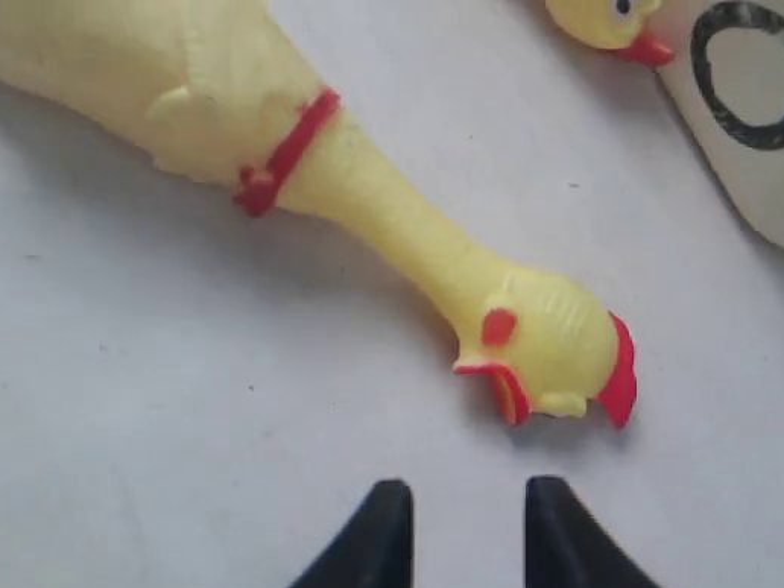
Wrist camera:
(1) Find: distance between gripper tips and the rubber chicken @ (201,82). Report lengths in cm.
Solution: 16.1cm
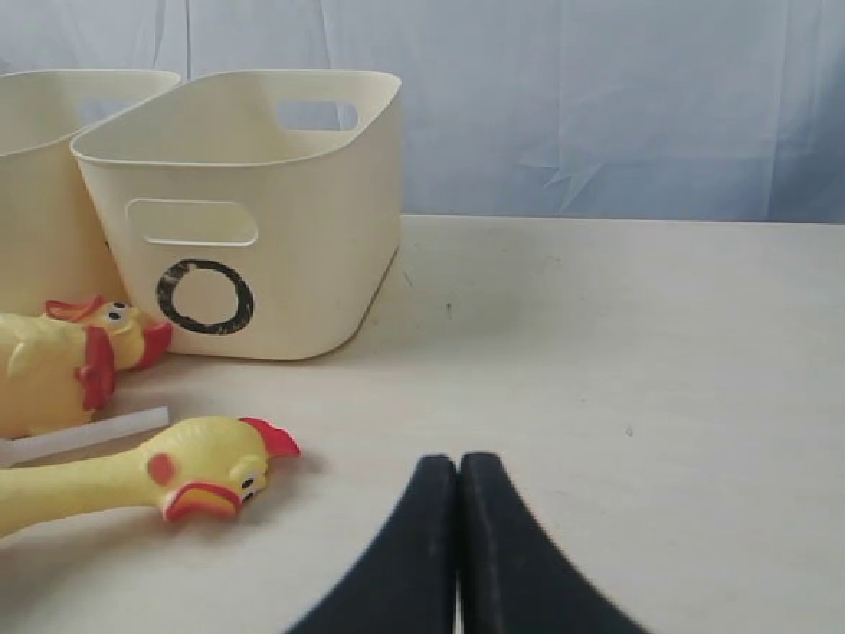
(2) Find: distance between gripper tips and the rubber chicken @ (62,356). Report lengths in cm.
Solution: 37.1cm
